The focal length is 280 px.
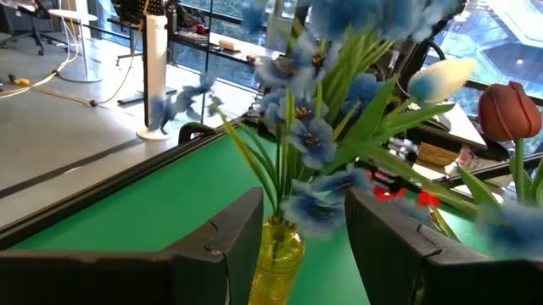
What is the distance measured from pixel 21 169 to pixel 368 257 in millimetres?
2371

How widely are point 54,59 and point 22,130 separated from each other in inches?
81.68

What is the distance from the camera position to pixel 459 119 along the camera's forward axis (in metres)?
1.094

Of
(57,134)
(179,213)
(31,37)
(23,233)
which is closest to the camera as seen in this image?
(23,233)

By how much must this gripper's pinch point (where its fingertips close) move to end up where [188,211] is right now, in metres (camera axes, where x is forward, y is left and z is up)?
(0.364, 0.157, -0.078)

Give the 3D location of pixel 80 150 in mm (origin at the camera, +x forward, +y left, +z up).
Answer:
(2073, 1477, 37)

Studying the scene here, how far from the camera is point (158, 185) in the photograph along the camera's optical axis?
1.686 feet

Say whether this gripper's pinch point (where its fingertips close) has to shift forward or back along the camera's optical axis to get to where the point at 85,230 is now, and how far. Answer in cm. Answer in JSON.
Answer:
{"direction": "forward", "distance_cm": 28.5}

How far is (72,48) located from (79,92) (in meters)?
1.535

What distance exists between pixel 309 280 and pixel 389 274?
37.1cm

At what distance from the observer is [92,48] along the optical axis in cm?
412.7

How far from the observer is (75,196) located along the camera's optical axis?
422 millimetres

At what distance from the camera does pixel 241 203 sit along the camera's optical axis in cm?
8.9

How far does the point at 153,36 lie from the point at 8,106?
1544 mm

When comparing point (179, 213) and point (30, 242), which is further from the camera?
point (179, 213)

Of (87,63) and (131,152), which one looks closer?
(131,152)

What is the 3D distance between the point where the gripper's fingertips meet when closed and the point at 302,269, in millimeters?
348

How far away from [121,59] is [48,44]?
1198mm

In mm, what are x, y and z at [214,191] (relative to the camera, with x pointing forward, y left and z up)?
(534, 116, -71)

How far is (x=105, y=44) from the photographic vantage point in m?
4.297

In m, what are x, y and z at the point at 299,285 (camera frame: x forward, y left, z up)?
(0.392, -0.036, -0.187)

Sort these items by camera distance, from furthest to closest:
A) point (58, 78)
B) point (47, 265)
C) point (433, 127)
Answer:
point (58, 78) → point (433, 127) → point (47, 265)

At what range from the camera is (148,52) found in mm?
2136

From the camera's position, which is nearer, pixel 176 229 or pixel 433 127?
pixel 176 229

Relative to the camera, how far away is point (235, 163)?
0.644m

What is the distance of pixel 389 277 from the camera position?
0.221 ft

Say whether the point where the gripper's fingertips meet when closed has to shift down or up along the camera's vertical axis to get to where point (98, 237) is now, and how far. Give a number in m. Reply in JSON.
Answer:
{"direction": "down", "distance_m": 0.099}
